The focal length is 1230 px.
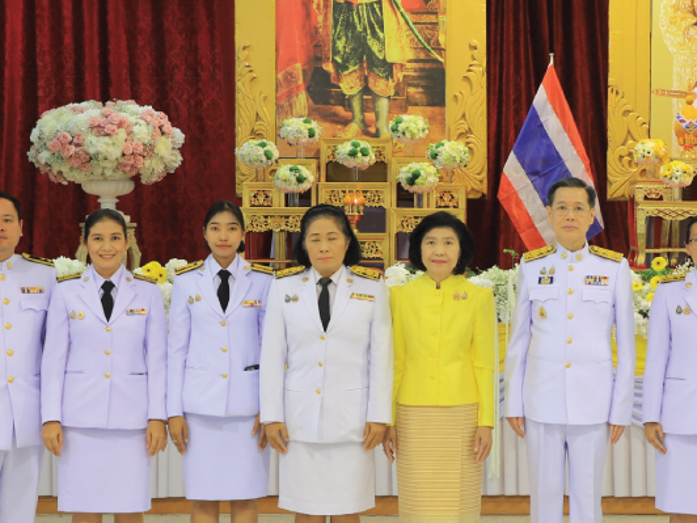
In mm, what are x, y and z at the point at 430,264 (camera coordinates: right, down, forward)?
(256, 8, 3833)

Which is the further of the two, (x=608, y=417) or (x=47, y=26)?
(x=47, y=26)

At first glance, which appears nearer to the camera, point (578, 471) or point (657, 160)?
point (578, 471)

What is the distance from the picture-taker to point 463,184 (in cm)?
792

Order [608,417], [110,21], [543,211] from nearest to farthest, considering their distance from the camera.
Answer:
[608,417] < [543,211] < [110,21]

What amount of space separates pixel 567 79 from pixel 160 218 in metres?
3.28

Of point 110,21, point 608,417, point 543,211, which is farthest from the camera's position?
point 110,21

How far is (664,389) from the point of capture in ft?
12.5

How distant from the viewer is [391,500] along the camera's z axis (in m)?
5.55

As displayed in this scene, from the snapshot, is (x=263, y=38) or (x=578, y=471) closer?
(x=578, y=471)

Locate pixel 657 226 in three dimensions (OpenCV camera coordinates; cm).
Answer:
(190, -22, 742)

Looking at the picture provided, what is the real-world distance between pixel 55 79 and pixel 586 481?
6.70 meters

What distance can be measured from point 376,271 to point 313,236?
0.74ft

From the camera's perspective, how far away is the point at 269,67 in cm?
817

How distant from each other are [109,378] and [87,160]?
11.5 feet

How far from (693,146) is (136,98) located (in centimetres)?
424

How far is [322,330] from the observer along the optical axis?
150 inches

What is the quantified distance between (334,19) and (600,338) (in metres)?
4.80

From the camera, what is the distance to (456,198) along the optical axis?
7831mm

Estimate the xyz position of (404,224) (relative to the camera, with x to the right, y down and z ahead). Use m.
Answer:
(0.35, -0.23, 7.70)

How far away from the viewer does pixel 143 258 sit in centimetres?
968

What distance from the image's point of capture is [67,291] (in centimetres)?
402

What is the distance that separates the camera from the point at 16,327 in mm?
4013
